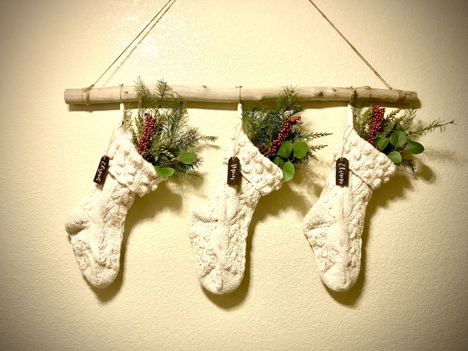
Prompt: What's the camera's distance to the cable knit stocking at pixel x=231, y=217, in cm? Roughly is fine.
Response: I'd estimate 110 cm.

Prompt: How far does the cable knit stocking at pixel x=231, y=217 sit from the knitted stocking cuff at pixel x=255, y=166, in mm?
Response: About 138 mm.

